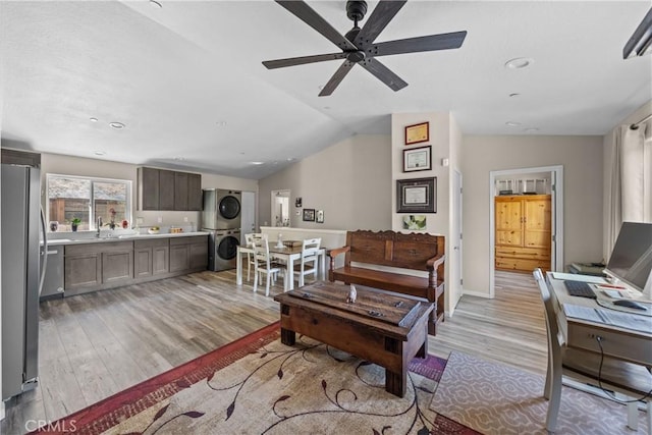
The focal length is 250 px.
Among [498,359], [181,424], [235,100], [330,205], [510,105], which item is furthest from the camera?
[330,205]

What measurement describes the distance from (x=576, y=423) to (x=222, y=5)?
3719 mm

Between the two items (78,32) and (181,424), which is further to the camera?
(78,32)

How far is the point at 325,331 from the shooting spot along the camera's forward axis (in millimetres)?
2291

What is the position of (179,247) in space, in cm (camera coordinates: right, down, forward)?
(-309, 63, 535)

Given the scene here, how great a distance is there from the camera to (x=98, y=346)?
101 inches

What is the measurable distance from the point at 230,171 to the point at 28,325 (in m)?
5.18

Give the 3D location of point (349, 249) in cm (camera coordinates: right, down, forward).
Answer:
(39, 51, 411)

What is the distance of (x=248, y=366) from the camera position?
7.36 feet

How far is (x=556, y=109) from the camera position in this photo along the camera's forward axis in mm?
2846

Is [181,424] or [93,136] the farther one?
[93,136]

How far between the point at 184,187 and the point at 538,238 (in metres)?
8.06

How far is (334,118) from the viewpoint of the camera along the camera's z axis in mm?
4332

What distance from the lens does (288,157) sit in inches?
245

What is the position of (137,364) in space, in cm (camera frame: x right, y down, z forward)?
(-171, 132, 228)

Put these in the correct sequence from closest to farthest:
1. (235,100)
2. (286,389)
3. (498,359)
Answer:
(286,389), (498,359), (235,100)

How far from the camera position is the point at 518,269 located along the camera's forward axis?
5863 mm

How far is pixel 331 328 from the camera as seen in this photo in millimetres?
2254

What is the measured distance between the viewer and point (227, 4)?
180 cm

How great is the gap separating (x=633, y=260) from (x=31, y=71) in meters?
5.32

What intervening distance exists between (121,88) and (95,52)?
1.85ft

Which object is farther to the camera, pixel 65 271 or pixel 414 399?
pixel 65 271

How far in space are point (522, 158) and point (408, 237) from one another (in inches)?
89.5
